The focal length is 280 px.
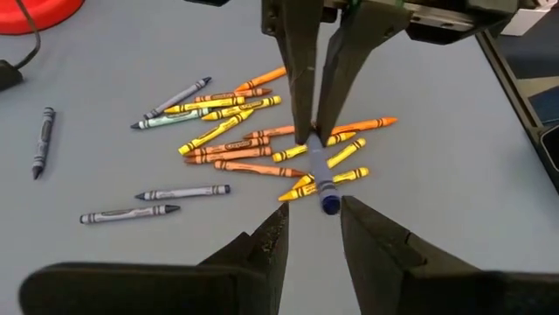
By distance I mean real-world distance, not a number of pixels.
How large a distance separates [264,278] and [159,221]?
0.812ft

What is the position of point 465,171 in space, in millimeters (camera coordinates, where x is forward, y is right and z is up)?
(284, 186, -11)

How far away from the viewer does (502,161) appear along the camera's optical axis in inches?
11.38

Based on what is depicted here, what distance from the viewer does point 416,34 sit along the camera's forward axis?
190 mm

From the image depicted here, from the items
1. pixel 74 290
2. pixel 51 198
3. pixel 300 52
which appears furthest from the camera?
pixel 51 198

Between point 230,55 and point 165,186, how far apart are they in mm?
191

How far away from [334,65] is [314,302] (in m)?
0.183

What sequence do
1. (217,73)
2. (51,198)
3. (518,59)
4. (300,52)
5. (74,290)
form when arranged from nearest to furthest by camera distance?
1. (74,290)
2. (300,52)
3. (51,198)
4. (217,73)
5. (518,59)

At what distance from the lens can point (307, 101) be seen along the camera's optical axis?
0.512 feet

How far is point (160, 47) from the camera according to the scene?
0.379 m

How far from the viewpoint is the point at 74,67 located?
0.365 meters

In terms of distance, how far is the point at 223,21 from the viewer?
0.403 meters

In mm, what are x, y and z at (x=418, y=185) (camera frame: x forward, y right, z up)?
(277, 134, -25)

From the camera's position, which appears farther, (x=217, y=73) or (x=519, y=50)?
(x=519, y=50)

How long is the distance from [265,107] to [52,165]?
0.236 metres

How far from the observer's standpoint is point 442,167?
0.940 feet

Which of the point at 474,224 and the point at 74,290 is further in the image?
the point at 474,224

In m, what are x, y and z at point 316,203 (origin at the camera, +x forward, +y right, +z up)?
(0.270, 0.033, -0.041)

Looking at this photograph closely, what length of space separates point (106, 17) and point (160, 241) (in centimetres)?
35.5

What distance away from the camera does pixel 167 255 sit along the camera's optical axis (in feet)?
0.821

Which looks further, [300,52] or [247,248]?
[300,52]

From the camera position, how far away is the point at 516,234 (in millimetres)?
253

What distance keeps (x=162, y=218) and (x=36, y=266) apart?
0.113m
